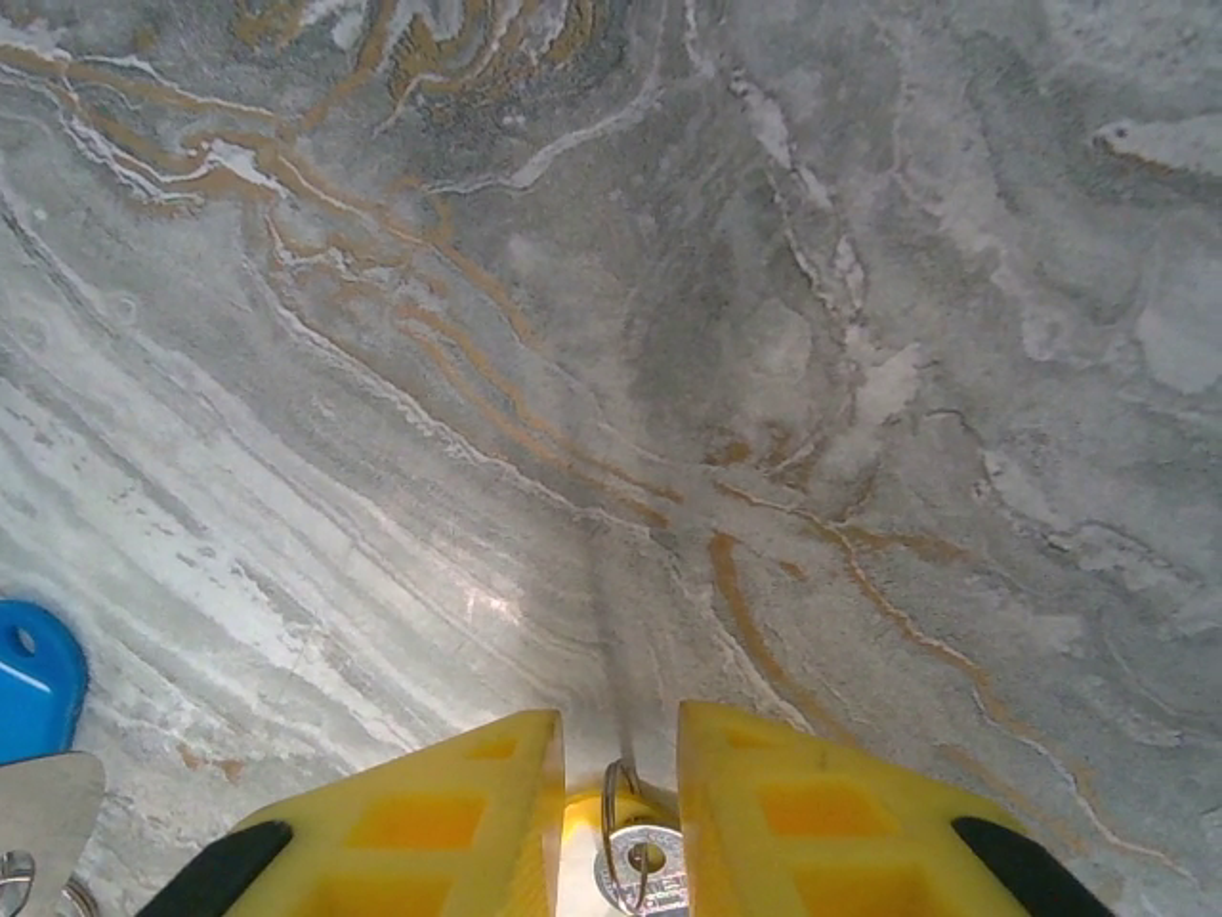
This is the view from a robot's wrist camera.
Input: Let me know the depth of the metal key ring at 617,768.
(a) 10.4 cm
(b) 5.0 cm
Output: a
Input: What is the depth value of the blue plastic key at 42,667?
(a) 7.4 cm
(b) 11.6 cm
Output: b
